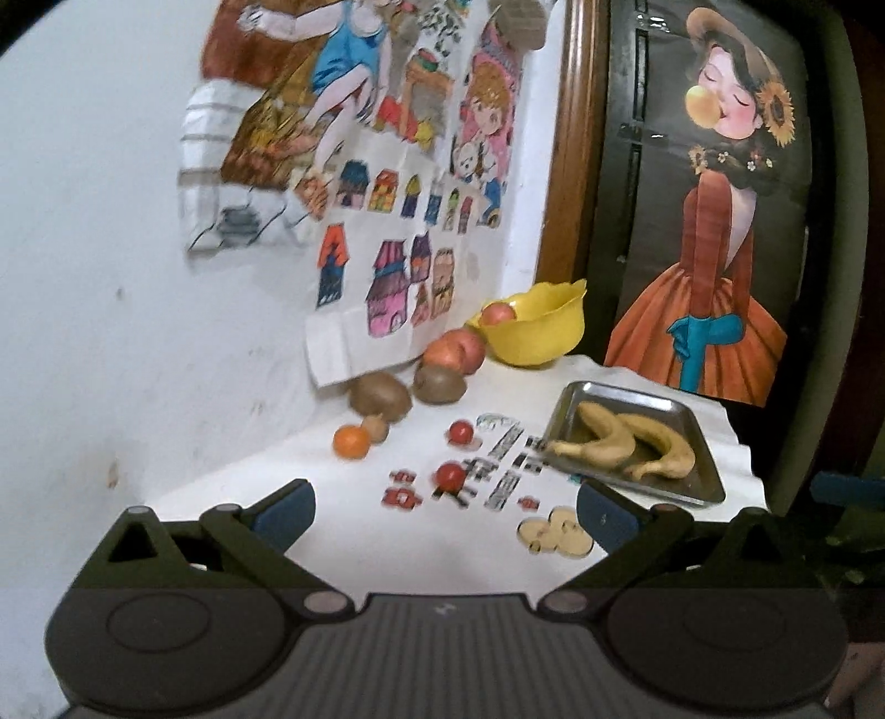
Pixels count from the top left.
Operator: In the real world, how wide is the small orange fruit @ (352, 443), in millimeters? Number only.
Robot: 34
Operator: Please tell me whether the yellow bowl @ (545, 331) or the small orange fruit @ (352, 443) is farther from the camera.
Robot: yellow bowl
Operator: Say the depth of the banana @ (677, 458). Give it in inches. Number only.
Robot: 14.8
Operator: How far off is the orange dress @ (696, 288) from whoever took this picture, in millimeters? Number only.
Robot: 944
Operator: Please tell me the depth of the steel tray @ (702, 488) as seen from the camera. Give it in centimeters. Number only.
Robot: 36.3
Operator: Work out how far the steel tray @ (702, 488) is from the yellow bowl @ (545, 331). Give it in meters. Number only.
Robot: 0.347
